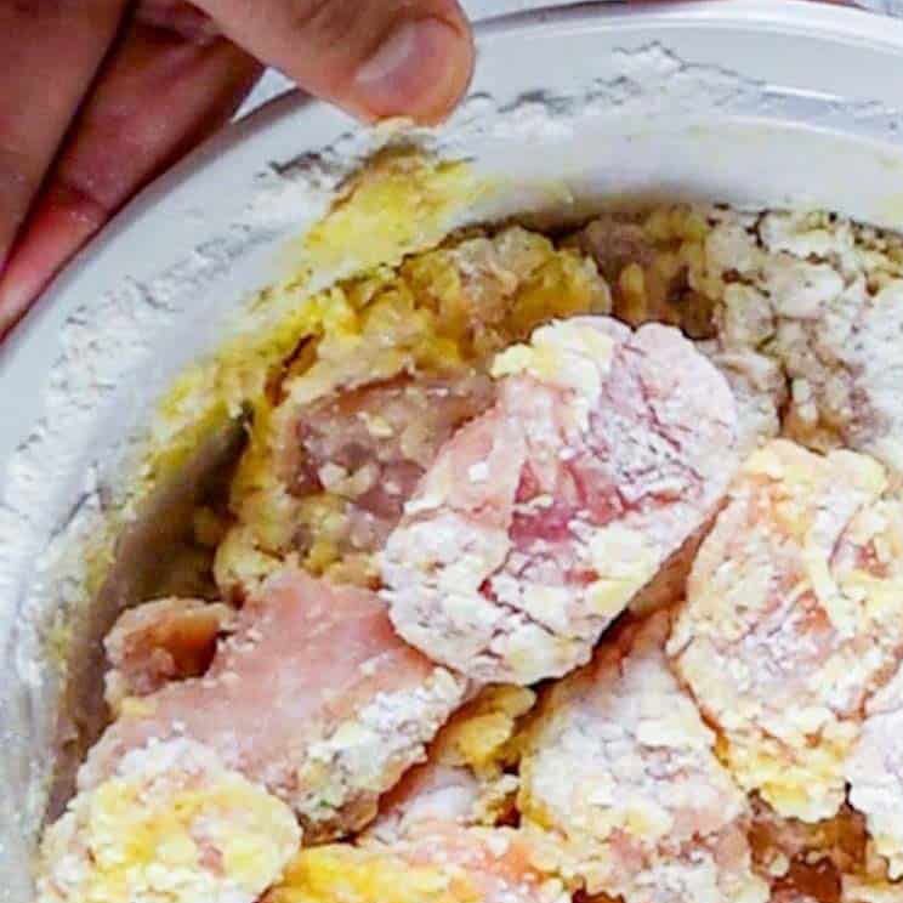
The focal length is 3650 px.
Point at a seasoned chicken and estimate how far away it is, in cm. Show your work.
Position in the image: (800, 617)
Opposite edges: (765, 795), (839, 450)
Size in pixels = sqrt((839 - 765)^2 + (795 - 450)^2) = 353 px
True size: about 4.4 cm
Distance from the camera = focal length * true size / size in pixels = 3650 * 4.4 / 353 = 45.5 cm
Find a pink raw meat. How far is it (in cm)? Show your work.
Position in the image: (560, 498)
Opposite edges: (433, 656), (691, 345)
Size in pixels = sqrt((691 - 433)^2 + (656 - 345)^2) = 404 px
True size: about 5.0 cm
Distance from the camera = focal length * true size / size in pixels = 3650 * 5.0 / 404 = 45.2 cm
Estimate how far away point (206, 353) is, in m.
0.465
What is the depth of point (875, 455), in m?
0.470
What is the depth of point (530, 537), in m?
0.452
